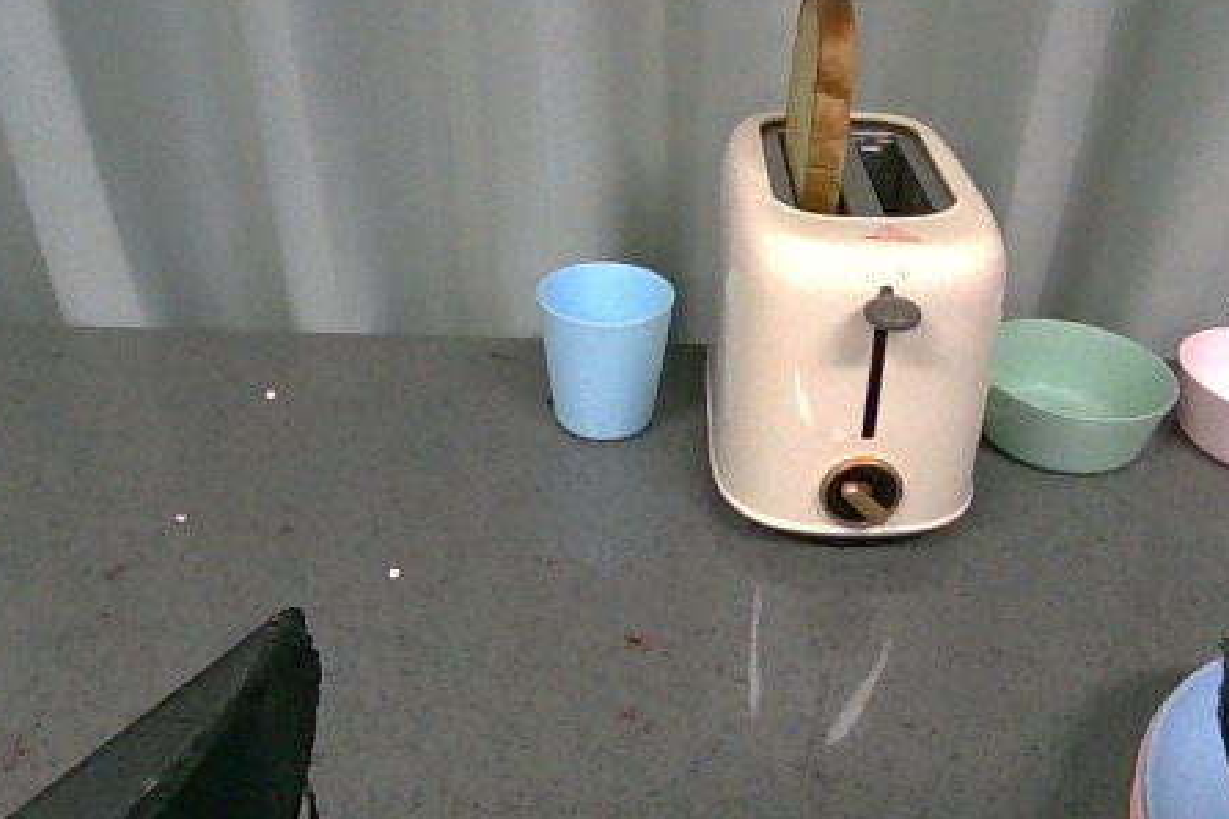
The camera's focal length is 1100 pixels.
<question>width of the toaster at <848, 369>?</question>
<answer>12.7 cm</answer>
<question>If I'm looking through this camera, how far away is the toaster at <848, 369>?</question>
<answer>49.5 cm</answer>
